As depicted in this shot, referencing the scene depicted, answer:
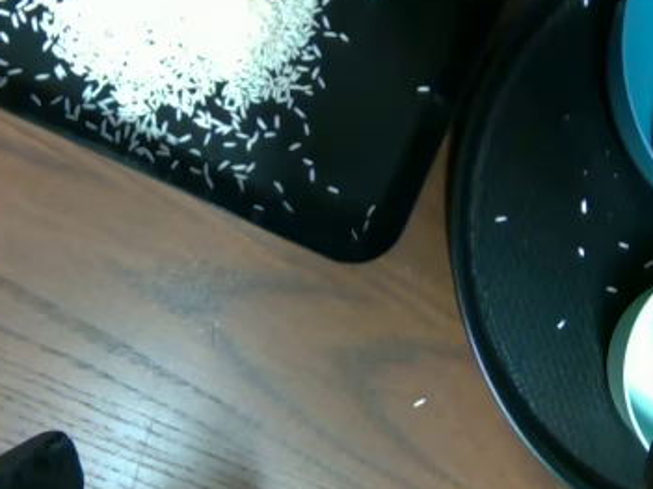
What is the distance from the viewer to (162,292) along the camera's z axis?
307 mm

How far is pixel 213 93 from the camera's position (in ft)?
1.009

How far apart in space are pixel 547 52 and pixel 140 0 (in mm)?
214

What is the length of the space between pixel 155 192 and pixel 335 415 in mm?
146

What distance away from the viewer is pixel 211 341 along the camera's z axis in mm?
309

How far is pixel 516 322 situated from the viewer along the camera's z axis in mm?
319

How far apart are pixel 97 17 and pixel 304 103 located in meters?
0.108

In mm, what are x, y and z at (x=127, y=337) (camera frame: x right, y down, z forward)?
(-98, 46, 305)

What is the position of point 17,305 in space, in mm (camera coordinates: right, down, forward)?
(-149, 30, 301)

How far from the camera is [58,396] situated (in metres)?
0.302

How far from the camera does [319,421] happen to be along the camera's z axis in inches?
12.33

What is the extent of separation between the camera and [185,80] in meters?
0.306

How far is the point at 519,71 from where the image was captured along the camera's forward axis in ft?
1.051

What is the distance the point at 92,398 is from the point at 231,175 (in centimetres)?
13.0

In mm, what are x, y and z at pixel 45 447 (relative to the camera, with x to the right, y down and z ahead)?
(-40, 29, 89)

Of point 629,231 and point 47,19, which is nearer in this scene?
point 47,19

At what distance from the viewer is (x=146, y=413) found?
306 mm

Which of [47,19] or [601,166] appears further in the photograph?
[601,166]

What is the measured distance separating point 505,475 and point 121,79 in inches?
11.28

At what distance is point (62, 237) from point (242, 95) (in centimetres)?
11.3
